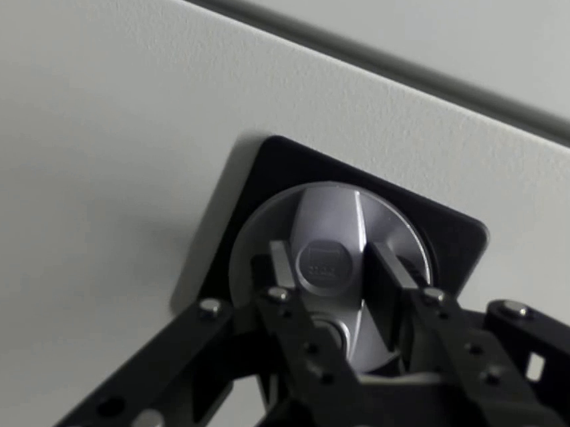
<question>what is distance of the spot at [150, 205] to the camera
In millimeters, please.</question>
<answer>196 mm.</answer>
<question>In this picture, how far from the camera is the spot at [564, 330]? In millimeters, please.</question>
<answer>117 mm.</answer>
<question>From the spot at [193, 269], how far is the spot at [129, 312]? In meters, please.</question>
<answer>0.039 m.</answer>
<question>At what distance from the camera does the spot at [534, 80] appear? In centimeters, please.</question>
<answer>17.2 cm.</answer>
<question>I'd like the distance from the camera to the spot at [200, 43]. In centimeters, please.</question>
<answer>18.5 cm.</answer>
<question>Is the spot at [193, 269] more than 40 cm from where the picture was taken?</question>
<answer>Nope.</answer>
